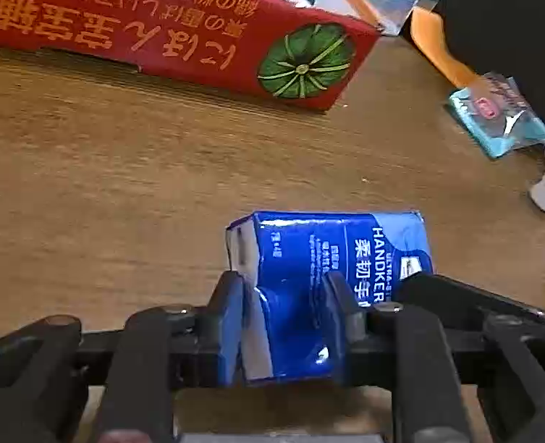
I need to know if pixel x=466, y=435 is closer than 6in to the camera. yes
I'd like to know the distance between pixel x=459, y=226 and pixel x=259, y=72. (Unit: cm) 16.0cm
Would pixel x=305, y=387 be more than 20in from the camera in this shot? no
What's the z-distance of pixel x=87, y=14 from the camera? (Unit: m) 0.244m
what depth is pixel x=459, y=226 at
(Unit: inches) 13.2in
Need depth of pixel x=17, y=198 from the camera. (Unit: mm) 195mm
